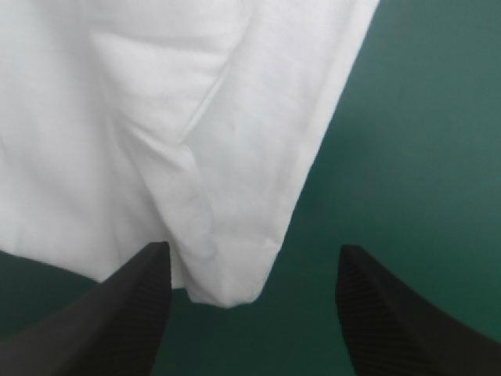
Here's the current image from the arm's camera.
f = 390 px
### gap between jaw tips and the T-shirt at pixel 228,267? Tell me briefly.
The gap from the gripper tips to the T-shirt at pixel 228,267 is around 36 mm.

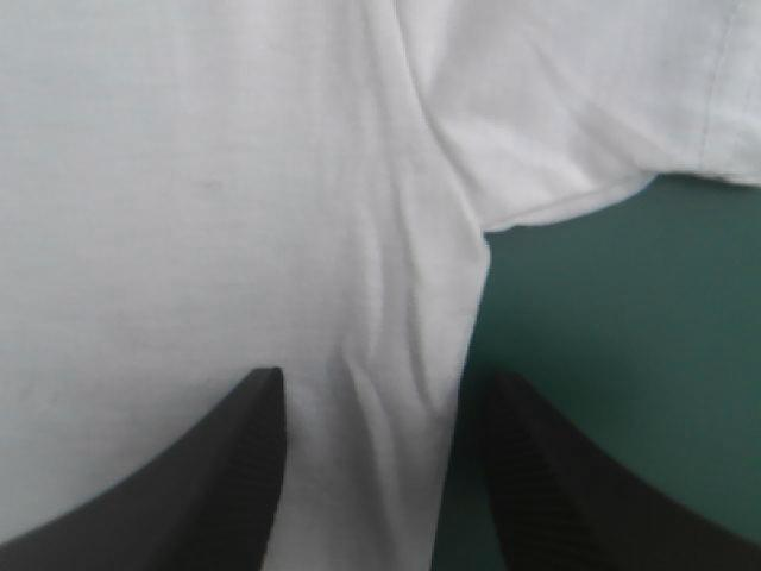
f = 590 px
### gap between jaw tips and the T-shirt at pixel 215,179? Tell me briefly.
The gap from the gripper tips to the T-shirt at pixel 215,179 is around 59 mm.

